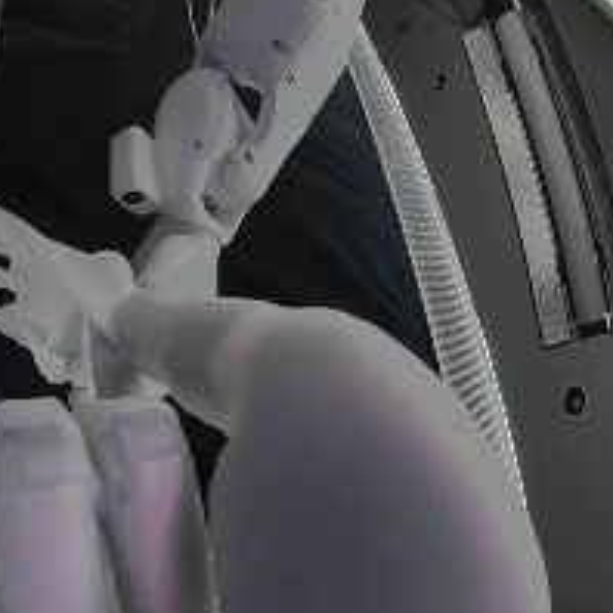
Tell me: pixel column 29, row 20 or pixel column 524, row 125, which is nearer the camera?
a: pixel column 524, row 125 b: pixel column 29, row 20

a

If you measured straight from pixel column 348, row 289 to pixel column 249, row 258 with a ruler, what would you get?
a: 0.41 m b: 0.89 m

a

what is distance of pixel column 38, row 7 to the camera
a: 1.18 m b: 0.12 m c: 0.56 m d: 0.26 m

a

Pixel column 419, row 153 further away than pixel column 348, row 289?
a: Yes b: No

a

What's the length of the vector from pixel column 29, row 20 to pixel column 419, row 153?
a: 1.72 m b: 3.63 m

a

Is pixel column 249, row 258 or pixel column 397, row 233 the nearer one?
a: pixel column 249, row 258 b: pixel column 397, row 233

a

